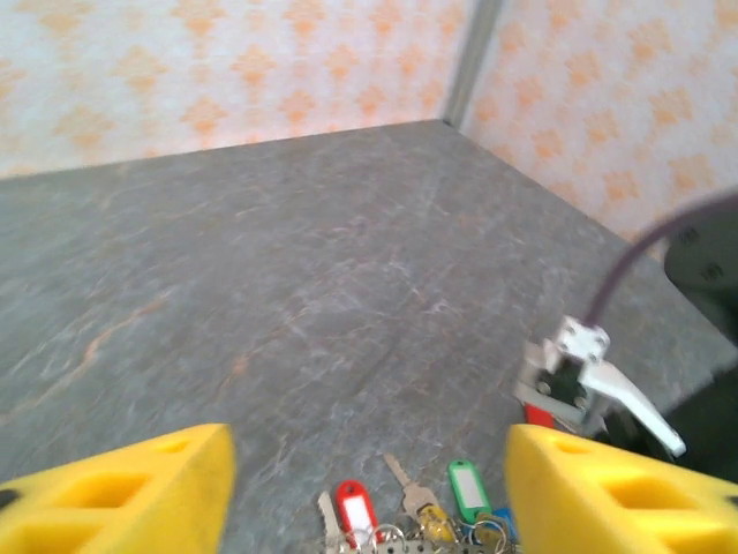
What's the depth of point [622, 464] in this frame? 7.2 centimetres or so.
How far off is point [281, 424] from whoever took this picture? That's 33.6 centimetres.
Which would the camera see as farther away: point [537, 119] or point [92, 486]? It would be point [537, 119].
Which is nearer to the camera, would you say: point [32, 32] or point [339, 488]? Point [339, 488] is nearer.
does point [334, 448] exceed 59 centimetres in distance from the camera Nope.
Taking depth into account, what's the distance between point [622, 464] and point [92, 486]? They're about 8.5 centimetres apart.
